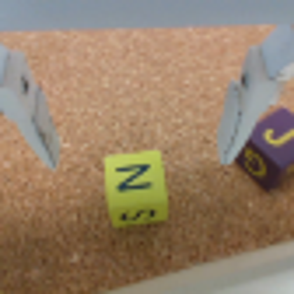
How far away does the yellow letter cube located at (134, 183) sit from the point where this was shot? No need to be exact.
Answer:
About 21 centimetres
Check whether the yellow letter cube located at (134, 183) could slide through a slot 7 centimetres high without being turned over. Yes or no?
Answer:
Yes
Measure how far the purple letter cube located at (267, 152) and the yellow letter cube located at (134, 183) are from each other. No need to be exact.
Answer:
About 8 centimetres
